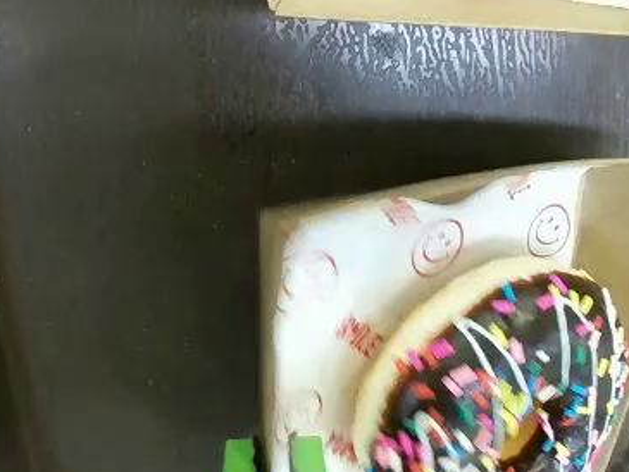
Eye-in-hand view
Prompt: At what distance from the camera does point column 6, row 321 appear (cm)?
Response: 19.2 cm

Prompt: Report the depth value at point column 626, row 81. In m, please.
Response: 0.182 m

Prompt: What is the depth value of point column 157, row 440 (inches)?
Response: 8.4 in

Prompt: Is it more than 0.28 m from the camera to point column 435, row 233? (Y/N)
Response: N

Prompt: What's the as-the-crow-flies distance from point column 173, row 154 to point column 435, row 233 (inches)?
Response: 3.1 in

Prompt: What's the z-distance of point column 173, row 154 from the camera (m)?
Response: 0.178 m

